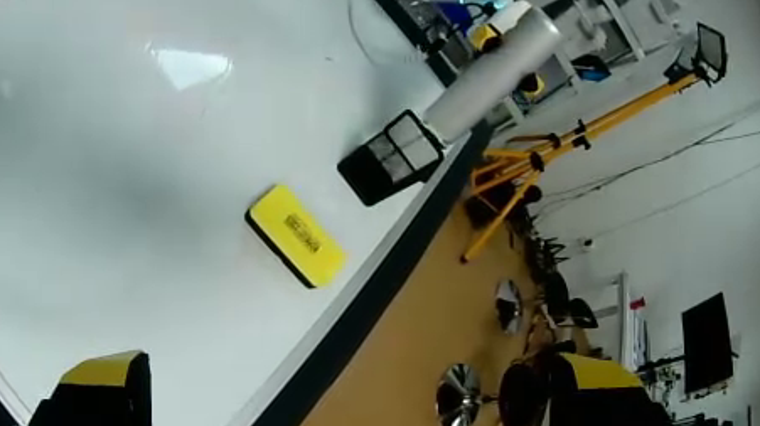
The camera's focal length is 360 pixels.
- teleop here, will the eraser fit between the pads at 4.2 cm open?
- no
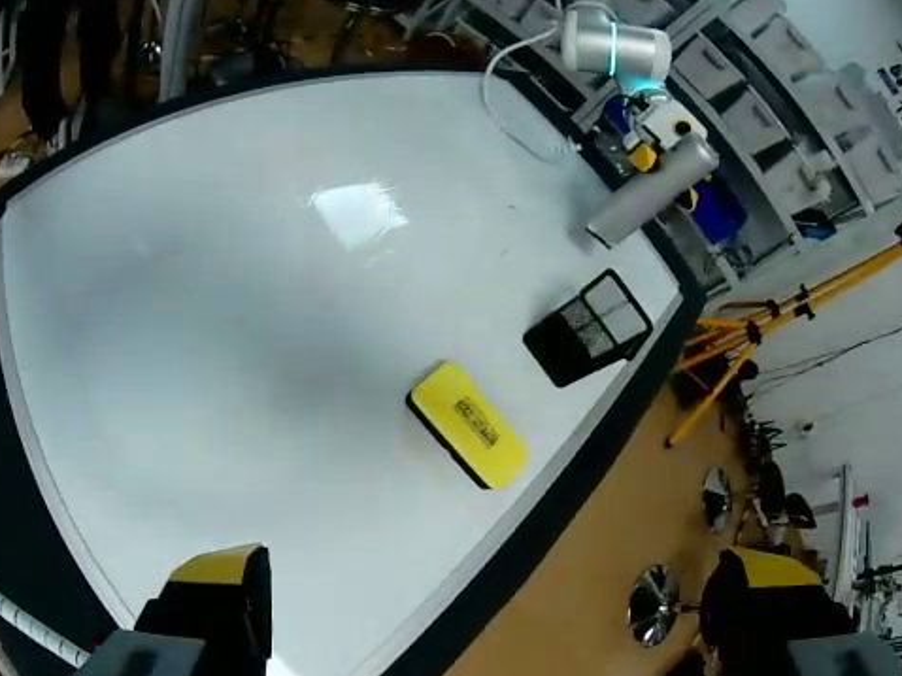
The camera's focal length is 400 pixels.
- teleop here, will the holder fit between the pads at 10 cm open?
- yes
